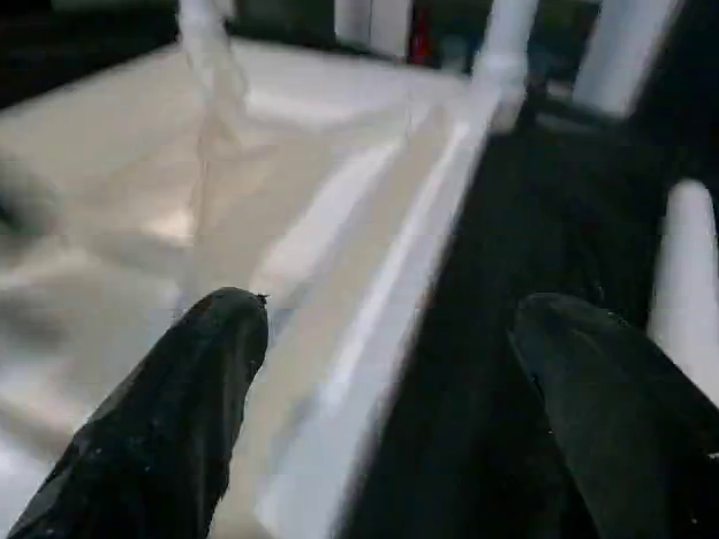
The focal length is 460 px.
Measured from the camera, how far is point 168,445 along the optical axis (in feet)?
0.216

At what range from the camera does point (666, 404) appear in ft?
0.205

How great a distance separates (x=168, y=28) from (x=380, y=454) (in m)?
0.649

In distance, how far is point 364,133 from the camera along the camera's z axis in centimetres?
41.4

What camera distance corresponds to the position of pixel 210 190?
34.4cm

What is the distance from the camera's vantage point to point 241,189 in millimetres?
347

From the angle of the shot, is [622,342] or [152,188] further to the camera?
[152,188]

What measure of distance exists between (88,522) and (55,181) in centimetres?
34.4

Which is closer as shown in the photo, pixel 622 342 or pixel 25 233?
pixel 622 342

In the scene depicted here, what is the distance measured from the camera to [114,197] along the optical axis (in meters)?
0.331

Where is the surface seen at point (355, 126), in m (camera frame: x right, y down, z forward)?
(-0.004, -0.133, 0.422)

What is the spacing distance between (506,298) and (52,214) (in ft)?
1.004

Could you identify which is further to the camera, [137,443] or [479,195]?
[479,195]

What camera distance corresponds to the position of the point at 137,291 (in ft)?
0.874

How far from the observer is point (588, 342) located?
0.244 feet

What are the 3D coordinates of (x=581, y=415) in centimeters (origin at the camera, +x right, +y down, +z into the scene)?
(3.8, 2.5, 7.6)

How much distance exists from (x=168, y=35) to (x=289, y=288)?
1.669 ft

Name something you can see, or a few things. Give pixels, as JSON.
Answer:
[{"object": "loose legs", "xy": [687, 295]}]
